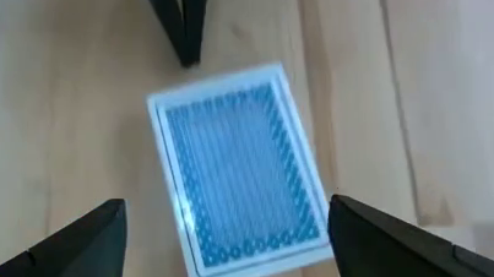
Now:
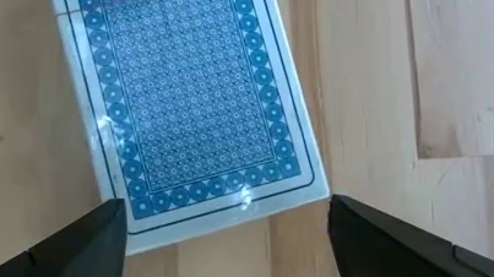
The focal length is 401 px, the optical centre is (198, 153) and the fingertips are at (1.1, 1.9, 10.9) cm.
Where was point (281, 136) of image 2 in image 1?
[305, 211]
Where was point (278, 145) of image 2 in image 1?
[303, 217]
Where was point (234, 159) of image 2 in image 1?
[272, 226]
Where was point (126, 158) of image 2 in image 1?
[199, 226]
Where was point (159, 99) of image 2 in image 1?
[221, 186]
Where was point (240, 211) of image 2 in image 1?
[278, 262]
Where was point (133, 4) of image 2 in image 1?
[202, 124]
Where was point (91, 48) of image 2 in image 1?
[176, 152]
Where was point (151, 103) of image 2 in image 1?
[216, 189]
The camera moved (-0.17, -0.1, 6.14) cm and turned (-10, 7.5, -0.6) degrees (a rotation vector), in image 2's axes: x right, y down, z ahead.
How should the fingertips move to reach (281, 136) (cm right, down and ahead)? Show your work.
In image 1: (305, 211)
Lens distortion: small
With the camera's turn undone = (305, 211) rotated by (10, -7.5, 0.6) degrees = (249, 141)
Shift in x = 249 - 281 = -32 px
Pixels from centre = 249 - 198 = 51 px
Depth = (focal length * move right - pixels from centre * move ahead) / shift = (401 * (-0.17) - 51 * 6.14) / (-32) = (-68.17 - 313.14) / (-32) = -381.31 / (-32) = 11.9 cm
Right of the camera = (x - centre x) * depth / focal length = (281 - 198) * 11.9 / 401 = 2.5 cm
Down from the camera = (y - centre y) * depth / focal length = (136 - 153) * 11.9 / 401 = -0.5 cm
Offset = (right, down, depth) - fingertips = (2.5, -0.5, 11.9) - (1.1, 1.9, 10.9) = (1.4, -2.4, 1.0) cm
Would the fingertips close on that exact spot? no
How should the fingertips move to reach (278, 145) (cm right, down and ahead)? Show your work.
In image 1: (303, 217)
Lens distortion: small
With the camera's turn undone = (303, 217) rotated by (10, -7.5, 0.6) degrees = (247, 146)
Shift in x = 247 - 278 = -31 px
Pixels from centre = 247 - 198 = 49 px
Depth = (focal length * move right - pixels from centre * move ahead) / shift = (401 * (-0.17) - 49 * 6.14) / (-31) = (-68.17 - 300.86) / (-31) = -369.03 / (-31) = 11.9 cm
Right of the camera = (x - centre x) * depth / focal length = (278 - 198) * 11.9 / 401 = 2.4 cm
Down from the camera = (y - centre y) * depth / focal length = (145 - 153) * 11.9 / 401 = -0.2 cm
Offset = (right, down, depth) - fingertips = (2.4, -0.2, 11.9) - (1.1, 1.9, 10.9) = (1.3, -2.1, 1.0) cm
Would the fingertips close on that exact spot? no
